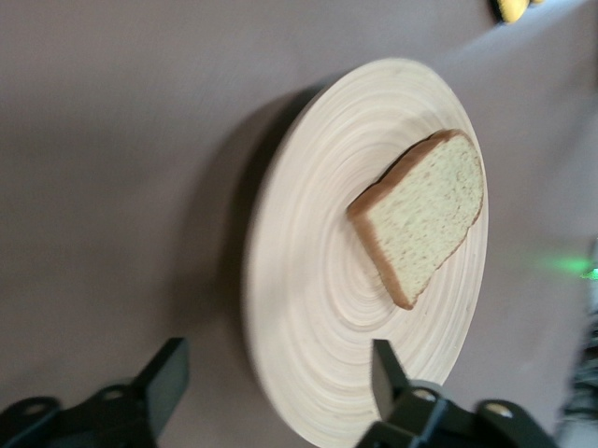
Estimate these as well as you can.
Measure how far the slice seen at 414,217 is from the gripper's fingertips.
About 19.5 cm
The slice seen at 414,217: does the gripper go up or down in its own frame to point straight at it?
Up
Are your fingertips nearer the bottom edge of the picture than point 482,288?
Yes
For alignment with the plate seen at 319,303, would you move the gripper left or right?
Right
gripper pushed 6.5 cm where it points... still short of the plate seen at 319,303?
Yes
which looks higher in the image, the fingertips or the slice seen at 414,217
The slice seen at 414,217
